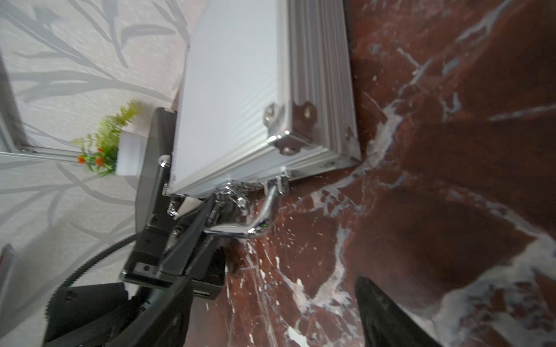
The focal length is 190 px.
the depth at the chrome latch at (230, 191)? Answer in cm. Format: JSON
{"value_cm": 16.9}
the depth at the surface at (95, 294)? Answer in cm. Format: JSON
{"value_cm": 21.0}
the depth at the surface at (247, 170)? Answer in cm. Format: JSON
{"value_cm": 13.4}
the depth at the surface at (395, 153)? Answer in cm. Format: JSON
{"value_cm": 12.0}
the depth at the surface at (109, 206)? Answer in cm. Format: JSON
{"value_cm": 76.1}
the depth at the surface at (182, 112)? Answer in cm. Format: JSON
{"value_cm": 22.8}
